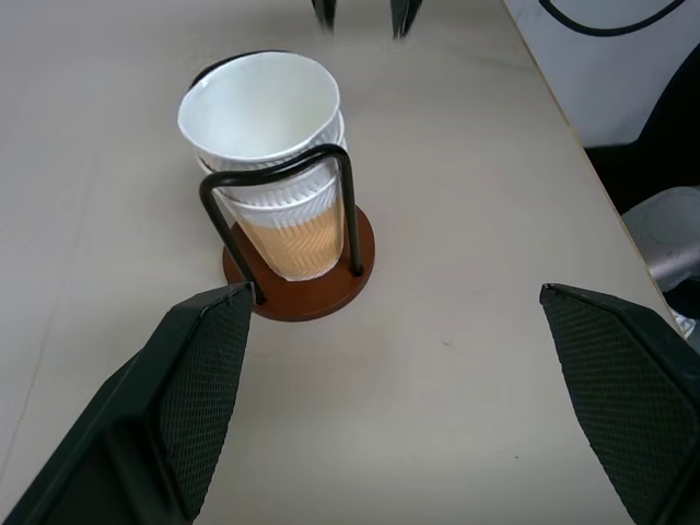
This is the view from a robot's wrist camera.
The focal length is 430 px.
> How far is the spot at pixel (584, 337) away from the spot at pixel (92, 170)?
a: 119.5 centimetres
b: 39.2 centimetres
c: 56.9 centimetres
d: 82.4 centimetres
b
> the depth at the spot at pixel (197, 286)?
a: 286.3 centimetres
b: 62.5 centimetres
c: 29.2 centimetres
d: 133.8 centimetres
c
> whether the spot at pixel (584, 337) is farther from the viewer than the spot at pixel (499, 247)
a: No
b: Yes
a
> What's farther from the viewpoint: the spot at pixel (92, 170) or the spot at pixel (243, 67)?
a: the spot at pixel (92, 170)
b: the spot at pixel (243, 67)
a
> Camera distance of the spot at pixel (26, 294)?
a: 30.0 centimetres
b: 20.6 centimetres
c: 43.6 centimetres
a
